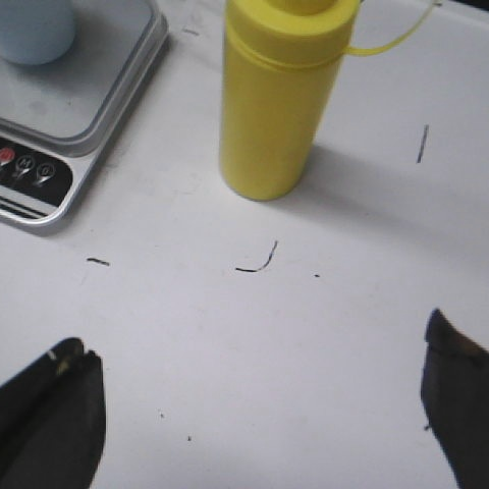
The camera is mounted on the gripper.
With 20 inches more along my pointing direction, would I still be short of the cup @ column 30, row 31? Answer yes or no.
No.
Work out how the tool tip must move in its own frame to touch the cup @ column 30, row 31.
Left: 0.140 metres; up: 0.078 metres; forward: 0.235 metres.
